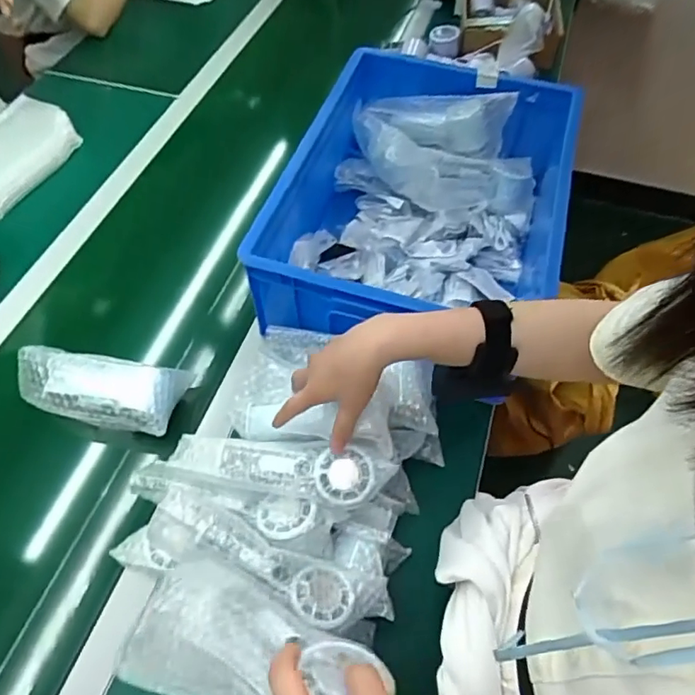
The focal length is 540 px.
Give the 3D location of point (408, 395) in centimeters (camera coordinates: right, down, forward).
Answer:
(6.3, 5.0, 56.1)

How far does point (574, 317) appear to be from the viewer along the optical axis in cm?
43.9

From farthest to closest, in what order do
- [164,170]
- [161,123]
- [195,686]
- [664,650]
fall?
[164,170] → [161,123] → [195,686] → [664,650]

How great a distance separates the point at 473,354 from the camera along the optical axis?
44.9cm

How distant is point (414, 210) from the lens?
0.842 m

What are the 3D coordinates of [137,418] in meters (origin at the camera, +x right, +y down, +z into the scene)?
(-0.239, 0.081, 0.618)

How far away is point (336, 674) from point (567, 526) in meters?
0.157

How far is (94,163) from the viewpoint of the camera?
1.087 m

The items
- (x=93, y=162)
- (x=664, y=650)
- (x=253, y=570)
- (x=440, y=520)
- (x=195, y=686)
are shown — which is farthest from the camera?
(x=93, y=162)

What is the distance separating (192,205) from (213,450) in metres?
1.178

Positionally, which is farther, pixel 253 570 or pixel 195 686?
pixel 253 570

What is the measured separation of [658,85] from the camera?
1.444m

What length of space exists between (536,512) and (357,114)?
64.7 cm

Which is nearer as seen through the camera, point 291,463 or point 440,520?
point 291,463

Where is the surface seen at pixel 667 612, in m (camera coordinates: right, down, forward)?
(0.135, 0.112, 0.229)

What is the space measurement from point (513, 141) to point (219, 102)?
843 millimetres

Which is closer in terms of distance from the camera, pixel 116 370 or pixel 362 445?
pixel 362 445

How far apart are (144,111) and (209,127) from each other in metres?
0.355

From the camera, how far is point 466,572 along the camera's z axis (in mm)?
408

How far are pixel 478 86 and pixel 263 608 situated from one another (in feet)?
2.489

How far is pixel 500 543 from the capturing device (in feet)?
1.401

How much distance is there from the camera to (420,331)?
446mm

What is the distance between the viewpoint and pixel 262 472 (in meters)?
0.517
